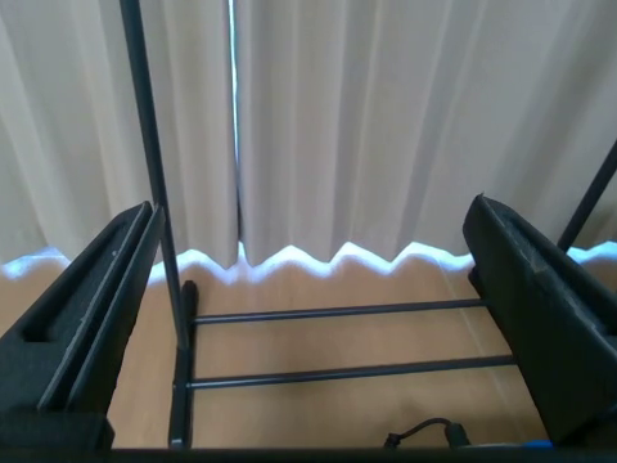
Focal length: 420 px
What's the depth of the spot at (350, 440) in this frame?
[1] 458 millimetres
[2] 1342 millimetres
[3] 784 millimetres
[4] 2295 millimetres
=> 3
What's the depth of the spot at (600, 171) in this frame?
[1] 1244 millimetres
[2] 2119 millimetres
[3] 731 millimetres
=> 3
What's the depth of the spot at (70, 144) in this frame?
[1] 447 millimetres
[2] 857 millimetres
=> 2
